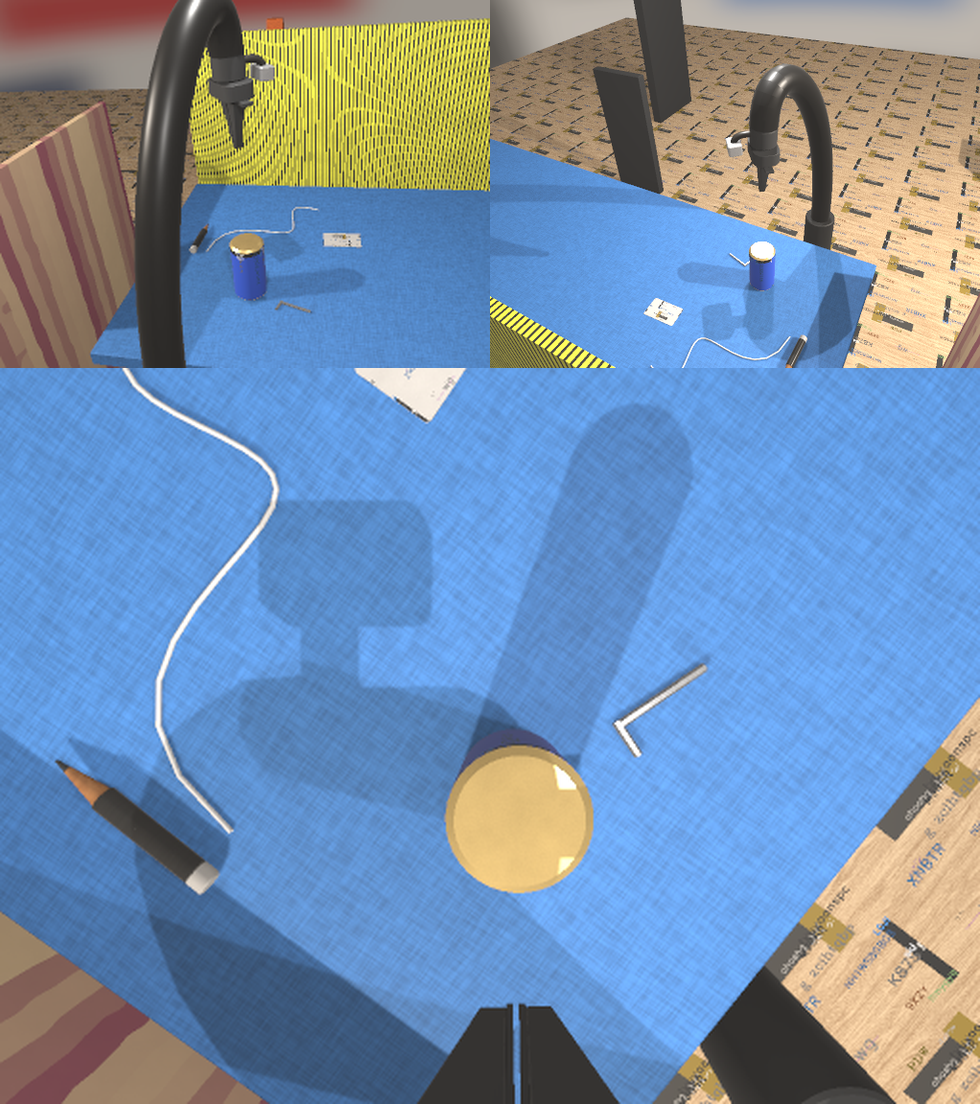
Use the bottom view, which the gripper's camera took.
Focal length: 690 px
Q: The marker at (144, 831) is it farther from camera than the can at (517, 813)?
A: yes
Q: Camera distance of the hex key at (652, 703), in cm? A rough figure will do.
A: 42 cm
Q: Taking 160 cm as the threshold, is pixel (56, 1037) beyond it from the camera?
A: no
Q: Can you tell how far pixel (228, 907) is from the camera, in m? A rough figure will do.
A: 0.43 m
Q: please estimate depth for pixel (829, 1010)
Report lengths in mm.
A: 1244 mm
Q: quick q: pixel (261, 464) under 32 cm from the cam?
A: no
